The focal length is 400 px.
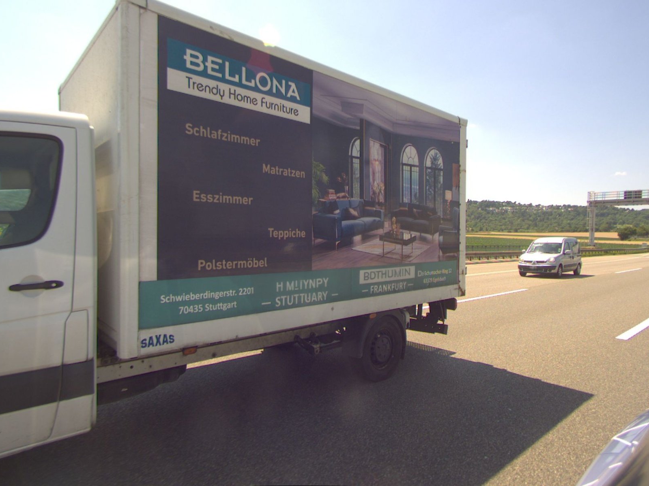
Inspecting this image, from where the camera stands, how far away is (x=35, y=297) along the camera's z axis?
222 centimetres

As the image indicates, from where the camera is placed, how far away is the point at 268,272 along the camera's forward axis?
10.3 ft

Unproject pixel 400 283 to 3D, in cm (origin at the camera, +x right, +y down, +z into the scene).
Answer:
(81, 41, 433)

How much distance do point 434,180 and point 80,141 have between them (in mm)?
3654

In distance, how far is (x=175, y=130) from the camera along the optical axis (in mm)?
2900

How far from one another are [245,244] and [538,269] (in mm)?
17940

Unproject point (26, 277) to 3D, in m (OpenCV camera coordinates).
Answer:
(-1.68, 0.19, 2.19)

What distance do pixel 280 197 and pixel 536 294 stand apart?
413 inches

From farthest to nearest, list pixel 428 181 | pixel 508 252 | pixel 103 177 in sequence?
pixel 508 252 → pixel 428 181 → pixel 103 177

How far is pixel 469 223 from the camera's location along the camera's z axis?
211 inches

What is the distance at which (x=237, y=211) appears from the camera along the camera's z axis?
9.80 ft

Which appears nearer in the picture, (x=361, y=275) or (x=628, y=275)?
(x=361, y=275)

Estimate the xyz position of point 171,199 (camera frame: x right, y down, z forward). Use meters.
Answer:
(-1.05, -0.29, 2.71)

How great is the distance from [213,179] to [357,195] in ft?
4.92

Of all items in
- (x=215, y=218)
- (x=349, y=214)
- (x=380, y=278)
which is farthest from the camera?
(x=380, y=278)

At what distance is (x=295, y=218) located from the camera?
11.1 ft

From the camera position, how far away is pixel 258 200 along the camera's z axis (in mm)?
3101

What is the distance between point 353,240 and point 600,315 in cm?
724

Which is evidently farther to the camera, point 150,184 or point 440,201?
point 440,201

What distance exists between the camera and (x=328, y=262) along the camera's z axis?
3614mm

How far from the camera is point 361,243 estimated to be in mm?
3914

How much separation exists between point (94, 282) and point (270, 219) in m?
1.33

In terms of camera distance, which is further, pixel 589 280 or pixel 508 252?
pixel 508 252
